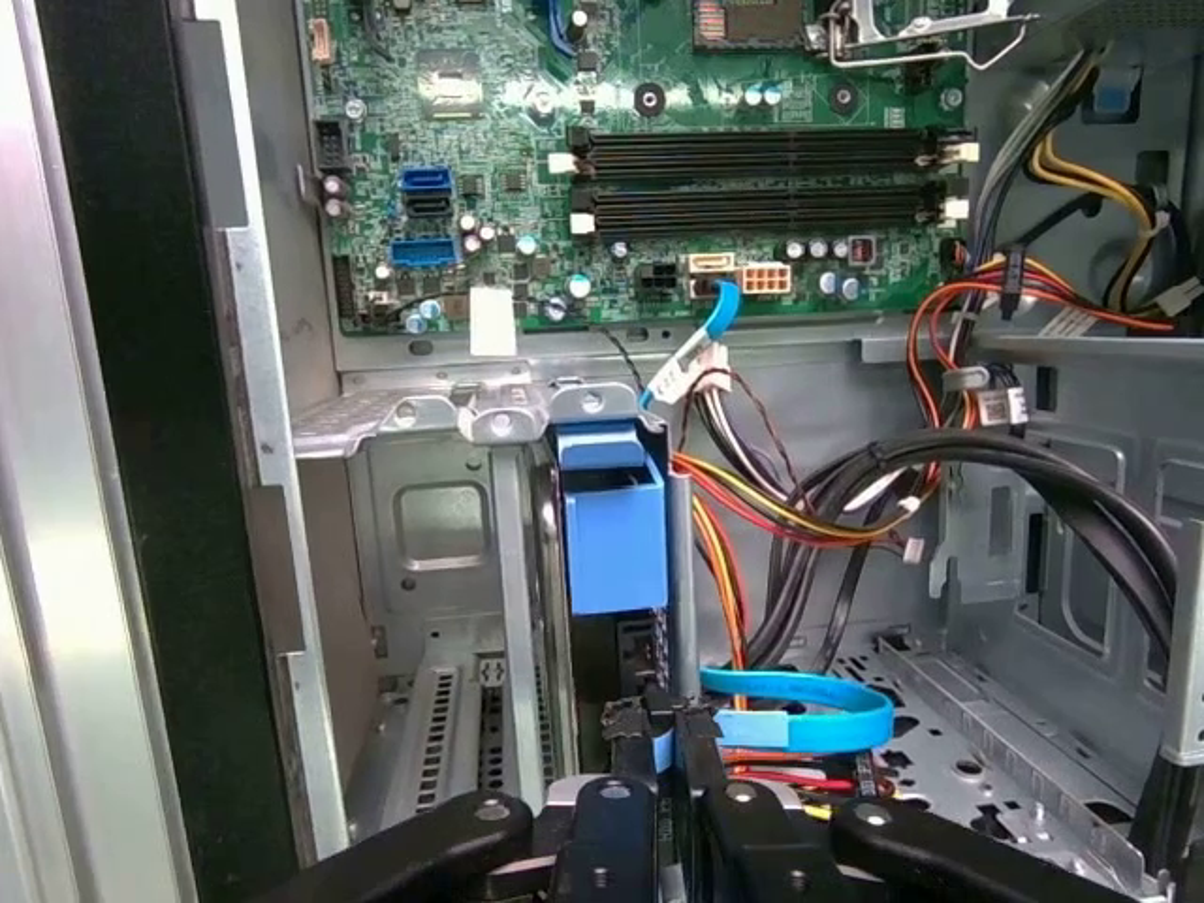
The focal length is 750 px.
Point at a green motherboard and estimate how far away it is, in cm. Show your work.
Position in the image: (458, 108)
Opposite edges: (316, 167), (949, 167)
Size in the image = 949 − 316 = 633 px
Real size ≈ 23.2 cm
Distance from the camera = focal length × real size / size in the image = 750 × 23.2 / 633 = 27.5 cm
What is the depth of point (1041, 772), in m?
0.226
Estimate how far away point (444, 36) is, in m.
0.258
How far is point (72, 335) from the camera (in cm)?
11.6
